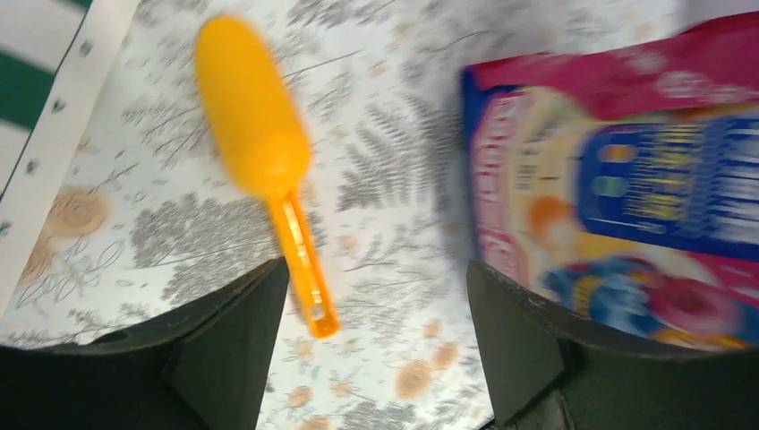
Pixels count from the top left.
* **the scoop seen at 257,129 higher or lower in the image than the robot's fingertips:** Higher.
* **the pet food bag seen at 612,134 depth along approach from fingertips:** 10 cm.
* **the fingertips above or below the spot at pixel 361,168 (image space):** Below.
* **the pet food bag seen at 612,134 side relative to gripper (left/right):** Right.
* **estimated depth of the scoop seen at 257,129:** 24 cm.
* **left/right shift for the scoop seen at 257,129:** Left 7 cm.
